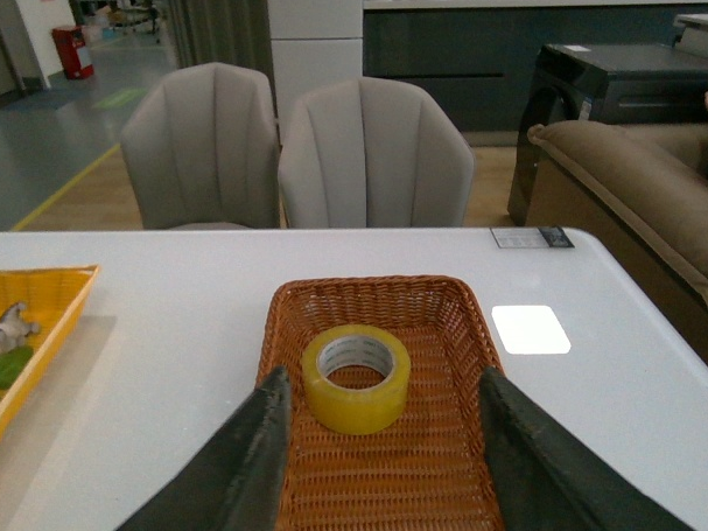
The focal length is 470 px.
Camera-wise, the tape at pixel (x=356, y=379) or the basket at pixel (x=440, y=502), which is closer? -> The basket.
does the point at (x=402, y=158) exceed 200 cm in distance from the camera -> no
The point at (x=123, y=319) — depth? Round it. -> Close to 64 cm.
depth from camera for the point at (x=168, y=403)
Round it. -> 52 cm from the camera.
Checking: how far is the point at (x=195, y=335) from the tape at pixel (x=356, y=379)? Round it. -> It comes to 23 cm.
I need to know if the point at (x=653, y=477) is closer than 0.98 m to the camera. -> yes
